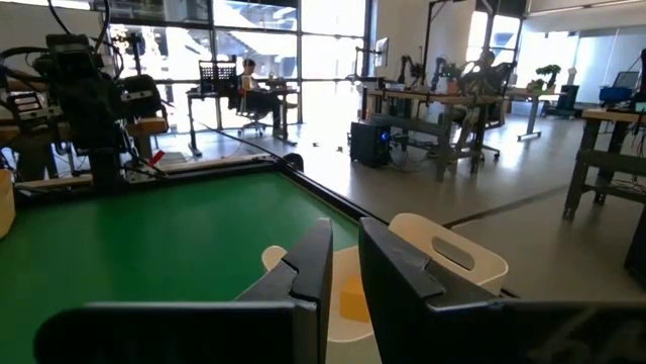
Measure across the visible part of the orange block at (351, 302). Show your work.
True size ≈ 3.9 cm
Edge pixels: (347, 281), (355, 319)
Apparent size = √((355 − 347)² + (319 − 281)²) = 39 px
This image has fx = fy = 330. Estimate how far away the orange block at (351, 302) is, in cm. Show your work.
Distance from the camera = focal length × true size / apparent size = 330 × 3.9 / 39 = 33.0 cm
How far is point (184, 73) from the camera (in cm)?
421.9
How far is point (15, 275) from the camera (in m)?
0.391
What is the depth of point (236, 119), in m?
4.629
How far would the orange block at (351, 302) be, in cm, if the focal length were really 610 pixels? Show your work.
Distance from the camera = focal length × true size / apparent size = 610 × 3.9 / 39 = 61.0 cm
